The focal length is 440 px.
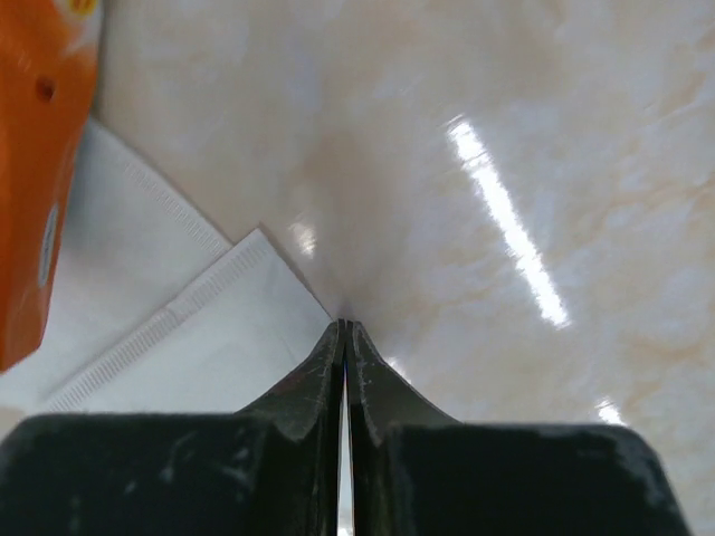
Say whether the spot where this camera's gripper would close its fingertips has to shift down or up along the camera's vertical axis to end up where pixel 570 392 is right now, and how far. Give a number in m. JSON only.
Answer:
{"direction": "down", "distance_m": 0.023}

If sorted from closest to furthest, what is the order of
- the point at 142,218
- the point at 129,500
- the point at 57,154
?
the point at 129,500, the point at 57,154, the point at 142,218

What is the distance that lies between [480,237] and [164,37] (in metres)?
0.11

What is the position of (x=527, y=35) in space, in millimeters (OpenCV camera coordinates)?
(48, -66, 122)

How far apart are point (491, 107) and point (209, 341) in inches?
4.69

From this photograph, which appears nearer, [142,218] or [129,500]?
[129,500]

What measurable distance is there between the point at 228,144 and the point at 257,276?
4.3 cm

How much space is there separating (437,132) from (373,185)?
2.5 centimetres

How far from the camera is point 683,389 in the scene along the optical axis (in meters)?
0.15

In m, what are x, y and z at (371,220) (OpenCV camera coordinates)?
(0.004, -0.016, 0.139)

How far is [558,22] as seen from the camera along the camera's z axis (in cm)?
12.0

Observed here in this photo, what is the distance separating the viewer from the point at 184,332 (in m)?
0.15

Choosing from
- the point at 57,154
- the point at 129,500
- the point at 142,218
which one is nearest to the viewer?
the point at 129,500

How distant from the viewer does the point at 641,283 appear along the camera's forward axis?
14.1 cm

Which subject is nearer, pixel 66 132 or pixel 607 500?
pixel 607 500

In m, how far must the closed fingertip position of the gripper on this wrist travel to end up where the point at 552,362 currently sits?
0.07

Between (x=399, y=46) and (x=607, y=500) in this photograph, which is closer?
(x=607, y=500)

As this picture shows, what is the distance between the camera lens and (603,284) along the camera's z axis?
141 millimetres

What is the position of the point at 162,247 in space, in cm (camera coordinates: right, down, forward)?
(-6.4, -0.8, 14.4)

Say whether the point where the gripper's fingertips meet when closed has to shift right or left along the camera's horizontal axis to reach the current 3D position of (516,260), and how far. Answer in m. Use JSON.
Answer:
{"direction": "right", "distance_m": 0.055}

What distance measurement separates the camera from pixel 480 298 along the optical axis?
0.14 m

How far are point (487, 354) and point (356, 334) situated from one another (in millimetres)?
52

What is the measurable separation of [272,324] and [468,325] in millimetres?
67

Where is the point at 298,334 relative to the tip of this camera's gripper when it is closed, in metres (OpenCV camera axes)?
(-0.016, 0.001, 0.002)

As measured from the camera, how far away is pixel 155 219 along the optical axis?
142 mm

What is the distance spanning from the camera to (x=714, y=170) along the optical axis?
129mm

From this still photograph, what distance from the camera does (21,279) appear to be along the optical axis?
0.377 feet
